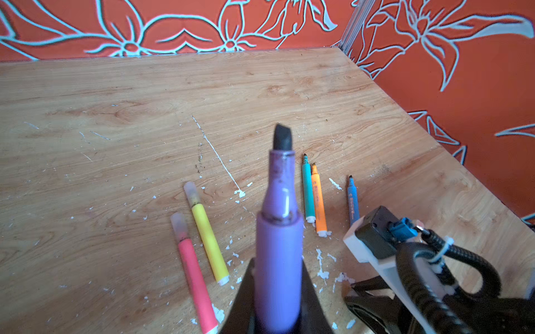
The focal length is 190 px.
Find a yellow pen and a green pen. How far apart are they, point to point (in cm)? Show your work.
Yellow pen: pixel (214, 255), depth ≈ 23.1 cm
Green pen: pixel (307, 175), depth ≈ 32.8 cm
Offset in the image plane ≈ 15.8 cm
Depth offset = 32.8 − 23.1 = 9.7 cm
Straight-line distance = √(offset in the image plane² + depth offset²) = √(15.8² + 9.7²) = 18.5 cm
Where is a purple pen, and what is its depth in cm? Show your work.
Location: (279, 218)
Opposite edges: (256, 227), (303, 229)
Size in pixels = √((303 − 256)² + (229 − 227)²) = 47 px
True size ≈ 1.4 cm
Distance from the camera = focal length × true size ÷ size in pixels = 190 × 1.4 ÷ 47 = 5.7 cm
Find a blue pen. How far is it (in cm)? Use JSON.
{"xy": [352, 189], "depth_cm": 33.5}
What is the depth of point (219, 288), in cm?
22.5
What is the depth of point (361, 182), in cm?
36.5
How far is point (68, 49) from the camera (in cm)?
37.0
